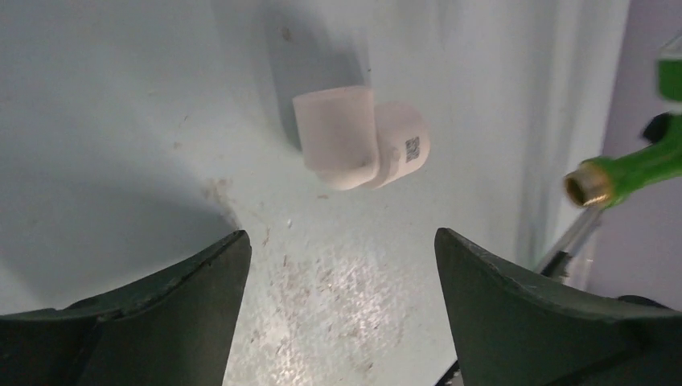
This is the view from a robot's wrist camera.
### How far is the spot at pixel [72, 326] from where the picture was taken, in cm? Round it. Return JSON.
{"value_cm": 5}

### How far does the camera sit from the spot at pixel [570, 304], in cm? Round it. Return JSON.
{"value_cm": 7}

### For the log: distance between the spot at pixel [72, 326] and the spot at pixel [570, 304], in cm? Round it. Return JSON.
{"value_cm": 9}

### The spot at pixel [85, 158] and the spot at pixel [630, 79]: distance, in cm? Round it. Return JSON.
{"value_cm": 73}

